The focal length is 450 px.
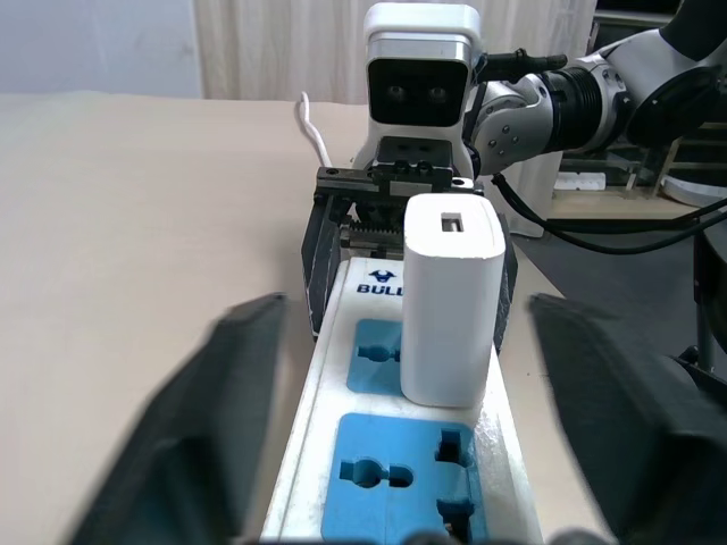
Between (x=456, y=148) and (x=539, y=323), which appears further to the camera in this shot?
(x=456, y=148)

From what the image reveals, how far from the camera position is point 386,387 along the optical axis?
125mm

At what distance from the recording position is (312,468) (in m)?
0.103

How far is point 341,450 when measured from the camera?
10.6 centimetres

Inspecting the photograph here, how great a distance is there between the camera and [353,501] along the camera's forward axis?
0.095 m

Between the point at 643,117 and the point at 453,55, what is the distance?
0.624ft

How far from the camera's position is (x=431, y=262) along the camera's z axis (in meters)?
0.100

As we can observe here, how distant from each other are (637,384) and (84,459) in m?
0.155

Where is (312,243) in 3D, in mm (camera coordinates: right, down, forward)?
(-22, -13, 191)

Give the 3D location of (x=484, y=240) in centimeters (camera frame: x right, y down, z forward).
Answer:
(2.8, -0.8, 10.4)

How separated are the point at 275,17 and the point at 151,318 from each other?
143.4 cm

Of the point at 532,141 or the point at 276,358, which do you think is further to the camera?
the point at 532,141

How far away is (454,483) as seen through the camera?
100 millimetres

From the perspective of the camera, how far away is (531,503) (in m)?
0.096

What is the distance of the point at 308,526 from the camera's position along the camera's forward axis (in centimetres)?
9.2

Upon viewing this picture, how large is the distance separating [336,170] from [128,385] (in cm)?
12.6

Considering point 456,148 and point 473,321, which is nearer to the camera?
point 473,321

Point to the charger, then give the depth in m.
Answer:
[451, 300], 0.104 m
